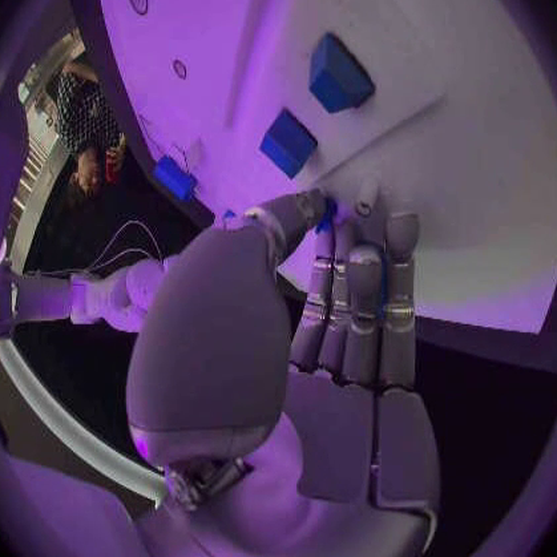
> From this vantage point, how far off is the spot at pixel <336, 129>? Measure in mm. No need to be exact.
67 millimeters
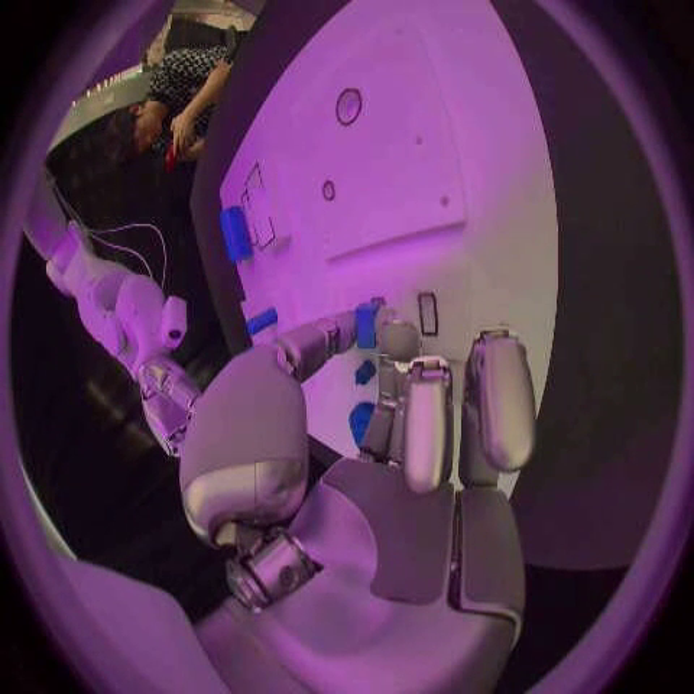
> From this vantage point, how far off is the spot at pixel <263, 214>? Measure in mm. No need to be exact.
169 millimeters
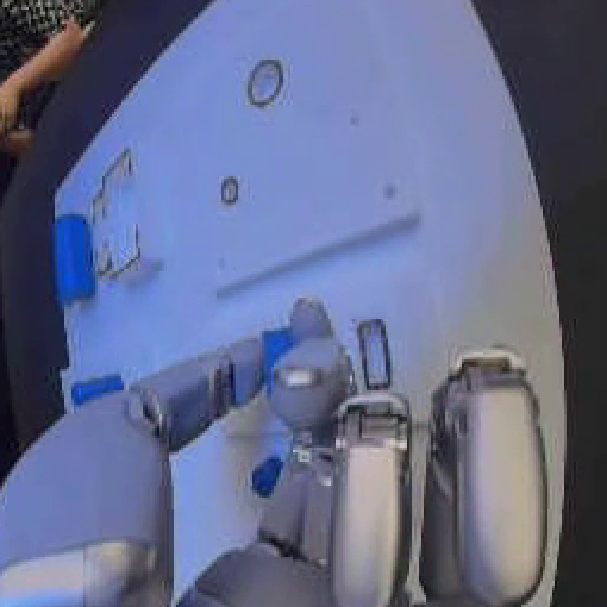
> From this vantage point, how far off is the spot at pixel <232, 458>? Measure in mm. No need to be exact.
172 millimeters
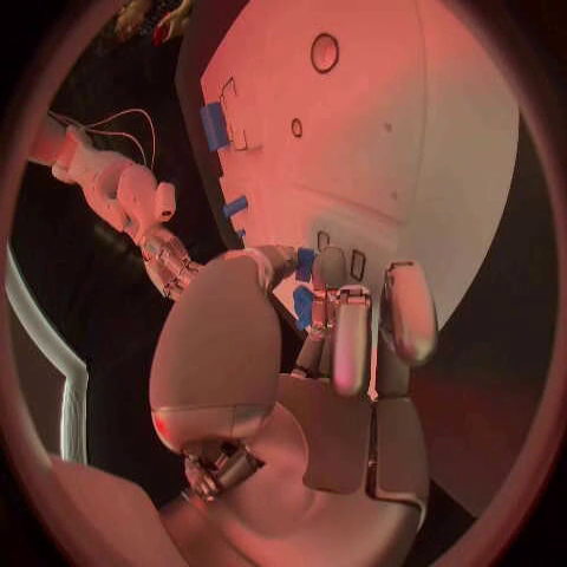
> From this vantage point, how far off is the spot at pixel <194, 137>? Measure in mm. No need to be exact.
377 millimeters
